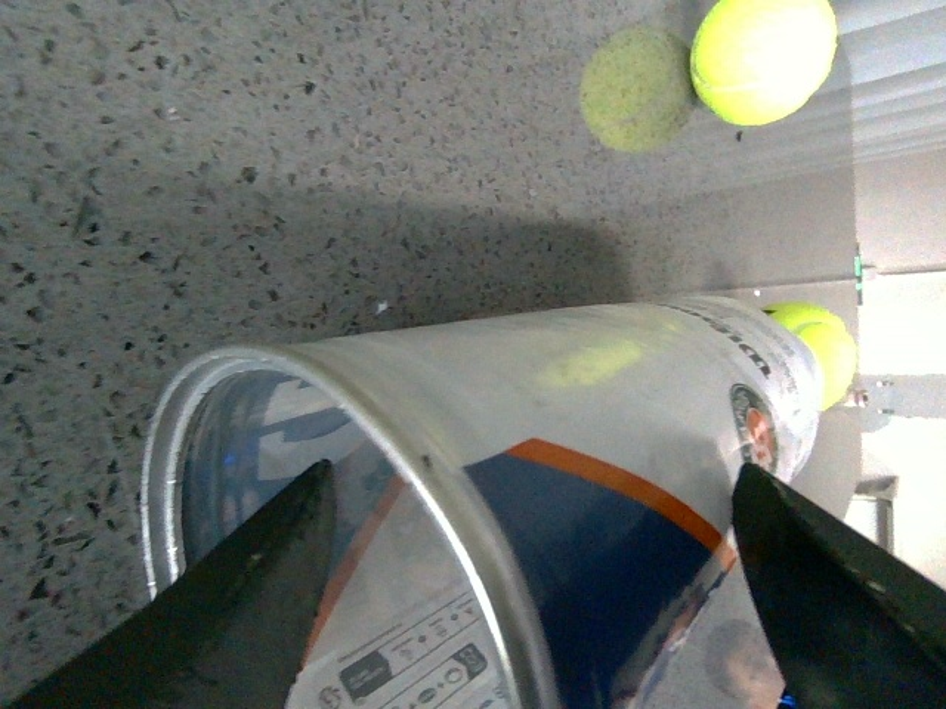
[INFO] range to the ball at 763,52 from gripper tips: 26.8 centimetres
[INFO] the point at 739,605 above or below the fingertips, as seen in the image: below
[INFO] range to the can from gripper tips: 2.8 centimetres
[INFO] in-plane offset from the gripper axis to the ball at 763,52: right: 12.7 centimetres, up: 5.9 centimetres
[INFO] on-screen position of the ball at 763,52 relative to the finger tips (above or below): above
